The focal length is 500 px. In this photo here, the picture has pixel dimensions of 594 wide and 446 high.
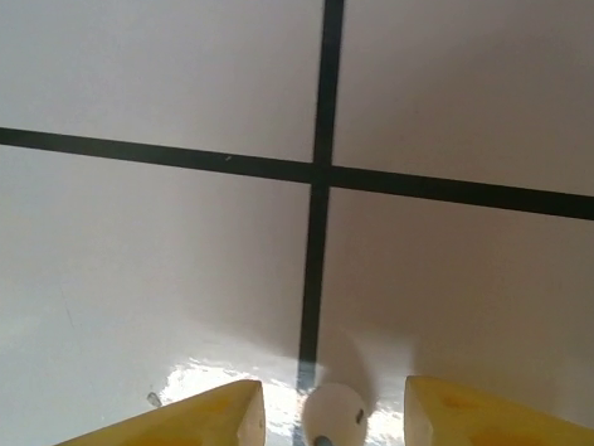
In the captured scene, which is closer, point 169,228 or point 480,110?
point 480,110

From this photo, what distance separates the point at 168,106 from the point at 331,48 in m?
0.036

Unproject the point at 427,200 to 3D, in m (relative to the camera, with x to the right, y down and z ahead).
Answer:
(0.024, -0.004, 0.089)

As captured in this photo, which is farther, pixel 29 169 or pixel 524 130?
pixel 29 169

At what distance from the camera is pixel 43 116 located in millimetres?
112

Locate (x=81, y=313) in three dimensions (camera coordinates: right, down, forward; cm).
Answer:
(-5.2, 2.2, 12.2)

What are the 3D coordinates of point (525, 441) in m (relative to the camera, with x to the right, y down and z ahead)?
(0.032, 0.031, 0.068)

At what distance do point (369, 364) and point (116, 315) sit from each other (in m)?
0.060

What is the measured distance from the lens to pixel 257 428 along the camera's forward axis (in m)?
0.087

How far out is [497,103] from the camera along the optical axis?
0.267 ft

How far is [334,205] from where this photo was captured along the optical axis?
0.095m

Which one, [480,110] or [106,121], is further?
[106,121]

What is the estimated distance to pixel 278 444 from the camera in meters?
0.111

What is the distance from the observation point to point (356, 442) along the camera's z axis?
97 mm

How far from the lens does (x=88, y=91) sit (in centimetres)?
10.7

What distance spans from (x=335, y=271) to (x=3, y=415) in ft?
0.348

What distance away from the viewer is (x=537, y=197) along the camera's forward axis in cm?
8.2

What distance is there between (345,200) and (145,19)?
53 mm

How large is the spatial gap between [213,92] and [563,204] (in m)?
0.067

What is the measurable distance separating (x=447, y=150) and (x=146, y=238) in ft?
0.217

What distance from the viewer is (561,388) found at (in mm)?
88
